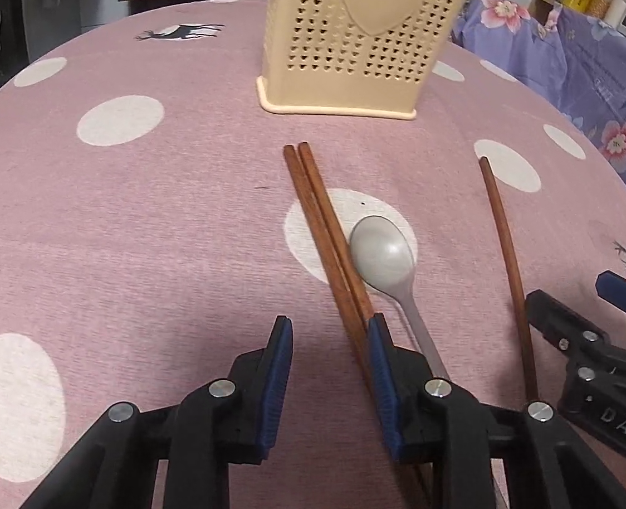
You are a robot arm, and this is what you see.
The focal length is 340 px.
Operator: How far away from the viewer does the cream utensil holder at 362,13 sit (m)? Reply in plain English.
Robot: The distance between the lens and the cream utensil holder at 362,13 is 0.180 meters.
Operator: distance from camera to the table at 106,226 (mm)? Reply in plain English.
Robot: Seen from the camera, the table at 106,226 lies at a depth of 155 millimeters.
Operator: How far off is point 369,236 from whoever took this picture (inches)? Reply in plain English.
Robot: In this image, the depth of point 369,236 is roughly 6.3 inches.
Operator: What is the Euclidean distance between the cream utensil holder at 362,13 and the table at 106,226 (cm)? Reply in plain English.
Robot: The straight-line distance between the cream utensil holder at 362,13 and the table at 106,226 is 20.1 centimeters.
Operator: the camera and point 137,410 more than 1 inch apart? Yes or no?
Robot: Yes
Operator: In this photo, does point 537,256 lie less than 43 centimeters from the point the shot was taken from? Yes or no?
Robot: Yes
